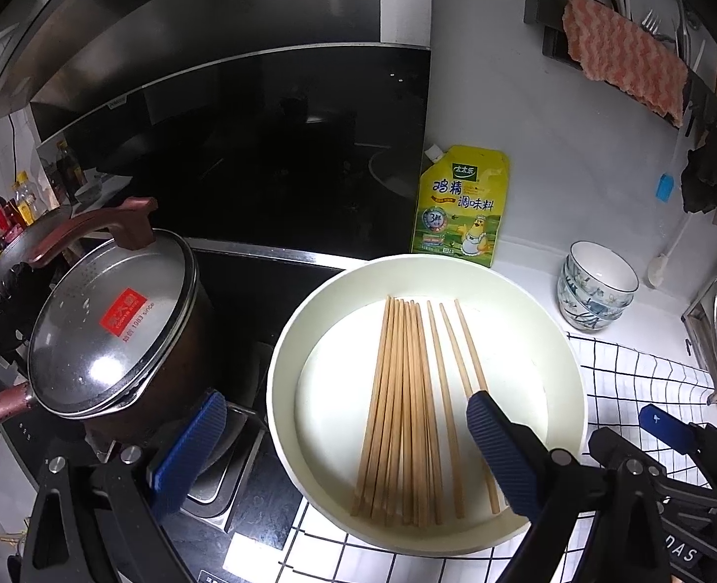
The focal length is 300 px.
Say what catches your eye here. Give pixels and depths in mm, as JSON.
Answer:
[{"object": "lidded pot", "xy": [111, 322], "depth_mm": 149}, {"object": "round white dish", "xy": [288, 352], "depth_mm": 258}]

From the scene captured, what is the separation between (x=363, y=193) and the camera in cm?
34.7

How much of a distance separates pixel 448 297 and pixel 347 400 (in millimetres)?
171

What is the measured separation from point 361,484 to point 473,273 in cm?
24.4

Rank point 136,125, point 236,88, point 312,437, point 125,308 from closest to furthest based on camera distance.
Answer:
1. point 125,308
2. point 312,437
3. point 236,88
4. point 136,125

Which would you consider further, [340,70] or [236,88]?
[236,88]

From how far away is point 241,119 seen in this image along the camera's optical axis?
0.305 meters

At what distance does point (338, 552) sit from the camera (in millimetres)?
188

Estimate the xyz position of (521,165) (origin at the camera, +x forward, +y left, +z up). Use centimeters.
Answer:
(34.4, -22.3, 17.3)

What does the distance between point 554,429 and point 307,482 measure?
0.238 metres

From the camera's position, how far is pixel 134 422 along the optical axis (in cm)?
14.8

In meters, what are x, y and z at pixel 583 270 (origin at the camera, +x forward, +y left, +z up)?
(0.298, -0.279, 0.031)

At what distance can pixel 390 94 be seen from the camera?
25.6 cm

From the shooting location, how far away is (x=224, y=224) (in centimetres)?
43.3

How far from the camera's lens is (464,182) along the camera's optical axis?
1.230 ft

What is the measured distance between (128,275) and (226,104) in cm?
24.5

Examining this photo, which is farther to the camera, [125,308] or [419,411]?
[419,411]

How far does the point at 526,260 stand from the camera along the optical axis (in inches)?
17.01
